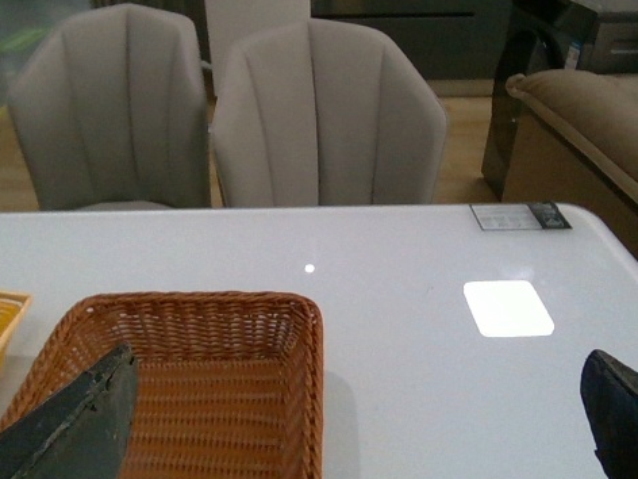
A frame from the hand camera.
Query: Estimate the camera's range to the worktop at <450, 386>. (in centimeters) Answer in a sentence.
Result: The camera is 54.3 cm from the worktop at <450, 386>.
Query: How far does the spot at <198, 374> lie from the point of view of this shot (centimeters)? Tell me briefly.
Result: Maybe 52.9 cm.
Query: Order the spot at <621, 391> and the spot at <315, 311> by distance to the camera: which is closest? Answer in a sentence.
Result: That's the spot at <621, 391>.
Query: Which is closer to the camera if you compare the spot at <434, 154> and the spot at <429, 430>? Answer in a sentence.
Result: The closer one is the spot at <429, 430>.
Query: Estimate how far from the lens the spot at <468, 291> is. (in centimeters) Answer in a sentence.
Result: The camera is 68.6 cm from the spot at <468, 291>.
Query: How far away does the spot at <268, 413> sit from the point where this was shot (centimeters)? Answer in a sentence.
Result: The camera is 49.0 cm from the spot at <268, 413>.
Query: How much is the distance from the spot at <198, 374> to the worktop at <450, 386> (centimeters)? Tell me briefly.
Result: About 25.3 cm apart.
